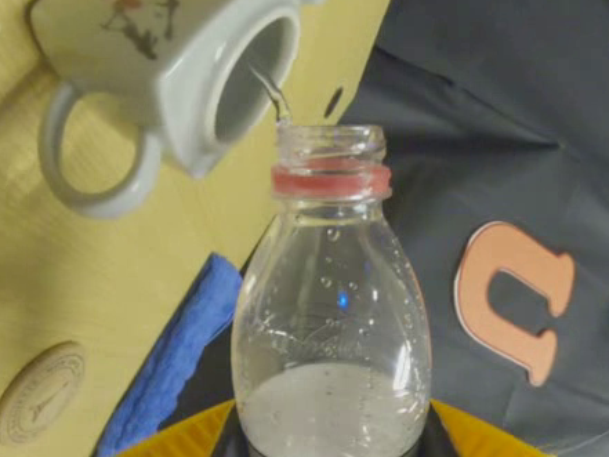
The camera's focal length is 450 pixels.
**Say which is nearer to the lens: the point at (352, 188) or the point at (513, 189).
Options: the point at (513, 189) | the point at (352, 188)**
the point at (352, 188)

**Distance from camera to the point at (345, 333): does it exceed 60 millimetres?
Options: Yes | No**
Yes

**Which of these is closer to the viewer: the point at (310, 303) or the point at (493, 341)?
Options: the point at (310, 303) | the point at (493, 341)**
the point at (310, 303)

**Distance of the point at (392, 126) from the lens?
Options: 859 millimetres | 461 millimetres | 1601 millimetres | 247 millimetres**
859 millimetres

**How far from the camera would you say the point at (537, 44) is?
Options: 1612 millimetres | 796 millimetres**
796 millimetres

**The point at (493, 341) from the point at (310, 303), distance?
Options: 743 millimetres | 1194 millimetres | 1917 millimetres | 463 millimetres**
743 millimetres

